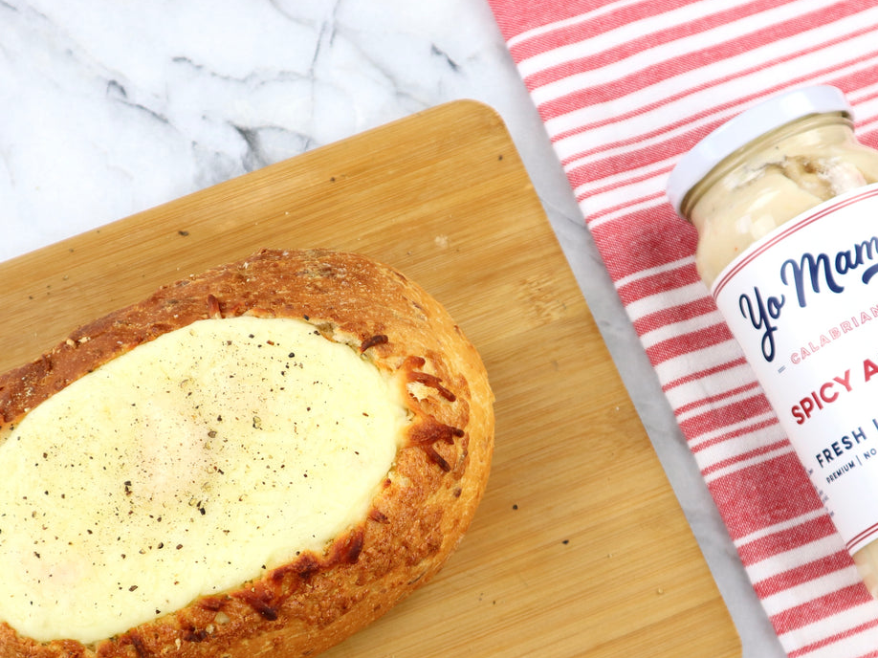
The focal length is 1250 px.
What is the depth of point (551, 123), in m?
0.50
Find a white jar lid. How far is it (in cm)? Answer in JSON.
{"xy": [749, 132], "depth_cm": 42.7}
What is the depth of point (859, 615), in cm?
48.2
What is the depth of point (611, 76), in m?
0.50
